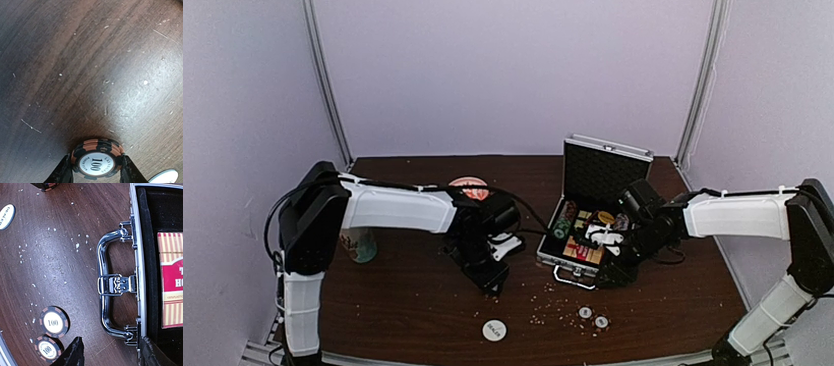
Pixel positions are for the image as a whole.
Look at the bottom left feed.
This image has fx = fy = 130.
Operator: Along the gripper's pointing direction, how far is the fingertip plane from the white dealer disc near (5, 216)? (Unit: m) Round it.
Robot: 0.12 m in the pointing direction.
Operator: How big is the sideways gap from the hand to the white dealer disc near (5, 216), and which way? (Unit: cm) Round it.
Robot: Close to 18 cm left.
